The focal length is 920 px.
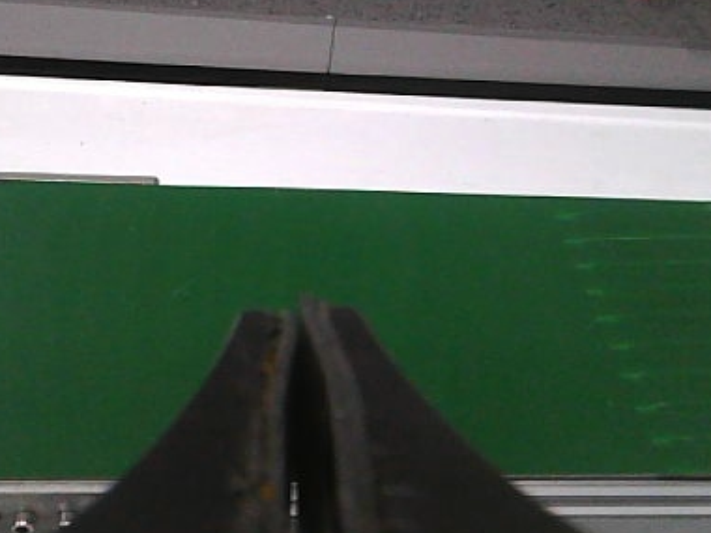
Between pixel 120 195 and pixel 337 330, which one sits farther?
pixel 120 195

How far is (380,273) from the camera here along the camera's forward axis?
1.293 ft

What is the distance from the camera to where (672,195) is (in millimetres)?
571

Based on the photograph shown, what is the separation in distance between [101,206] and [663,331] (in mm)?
243

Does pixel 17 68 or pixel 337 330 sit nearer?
pixel 337 330

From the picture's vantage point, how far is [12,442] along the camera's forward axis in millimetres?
315

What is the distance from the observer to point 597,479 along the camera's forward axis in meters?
0.341

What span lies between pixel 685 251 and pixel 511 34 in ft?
0.697

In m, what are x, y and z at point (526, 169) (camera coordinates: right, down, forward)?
(0.105, -0.060, 0.570)

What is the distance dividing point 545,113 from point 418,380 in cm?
31.4

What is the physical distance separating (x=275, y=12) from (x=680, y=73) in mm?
279

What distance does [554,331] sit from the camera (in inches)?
15.16

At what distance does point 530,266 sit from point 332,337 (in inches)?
12.23

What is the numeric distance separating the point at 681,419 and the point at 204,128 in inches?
12.69

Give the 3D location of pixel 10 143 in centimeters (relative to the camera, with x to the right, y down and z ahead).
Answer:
(-20.2, -7.2, 52.3)

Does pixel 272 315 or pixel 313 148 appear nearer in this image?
pixel 272 315

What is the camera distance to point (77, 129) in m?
0.540

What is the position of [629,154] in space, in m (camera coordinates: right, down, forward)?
(0.174, -0.072, 0.597)

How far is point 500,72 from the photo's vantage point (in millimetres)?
613

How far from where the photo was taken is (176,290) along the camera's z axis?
1.220 ft

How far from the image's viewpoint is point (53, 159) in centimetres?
51.8

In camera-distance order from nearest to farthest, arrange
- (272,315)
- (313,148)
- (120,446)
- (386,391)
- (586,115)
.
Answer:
(386,391) → (272,315) → (120,446) → (313,148) → (586,115)

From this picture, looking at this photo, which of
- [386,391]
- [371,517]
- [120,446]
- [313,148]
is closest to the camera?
[371,517]
